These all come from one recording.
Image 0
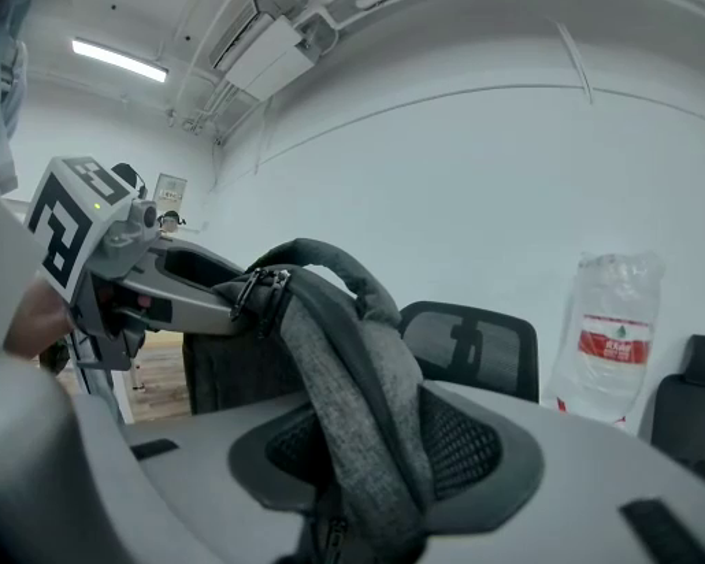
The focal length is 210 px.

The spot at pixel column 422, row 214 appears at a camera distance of 790 mm.
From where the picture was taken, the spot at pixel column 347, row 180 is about 1069 mm away.
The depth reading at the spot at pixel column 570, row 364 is 335 mm.
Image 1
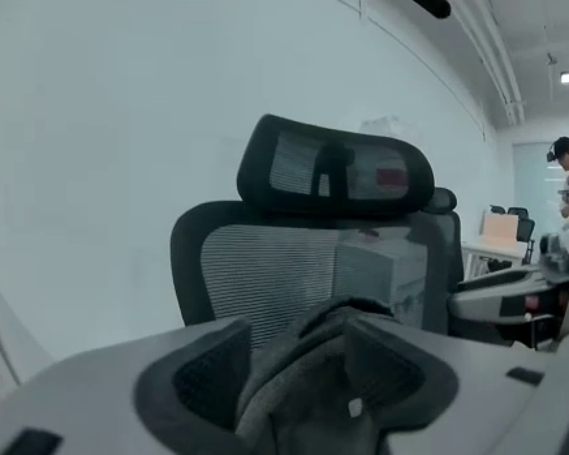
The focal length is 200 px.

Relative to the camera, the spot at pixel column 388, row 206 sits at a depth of 338 mm.
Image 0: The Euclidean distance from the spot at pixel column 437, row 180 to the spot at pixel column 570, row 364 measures 797 mm.
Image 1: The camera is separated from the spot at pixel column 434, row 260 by 354 mm.
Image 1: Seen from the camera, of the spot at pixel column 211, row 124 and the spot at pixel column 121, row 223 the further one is the spot at pixel column 211, row 124.
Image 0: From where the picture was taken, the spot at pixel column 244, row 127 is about 2351 mm away.
